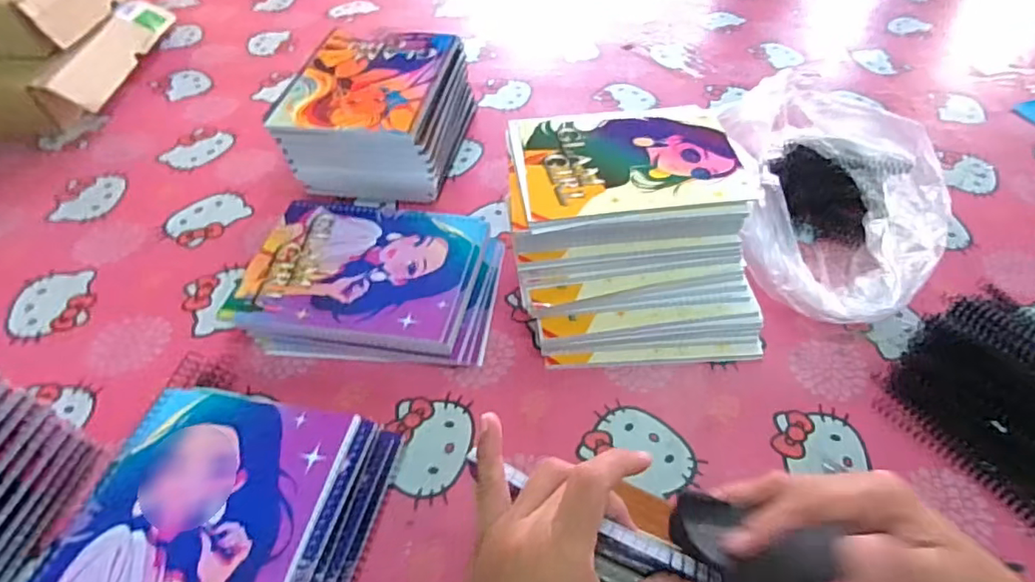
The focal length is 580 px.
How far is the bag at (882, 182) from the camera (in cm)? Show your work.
Opposite edges: (816, 78), (816, 321)
True span ≈ 25.7 cm
Span in the image = 321 - 78 = 243 px
Distance from the camera = focal length × true span / span in the image = 580 × 25.7 / 243 = 61.3 cm
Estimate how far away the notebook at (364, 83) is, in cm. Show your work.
Opposite edges: (266, 125), (462, 44)
True span ≈ 23.1 cm
Span in the image = √((462 - 266)² + (125 - 44)²) = 212 px
Distance from the camera = focal length × true span / span in the image = 580 × 23.1 / 212 = 63.2 cm
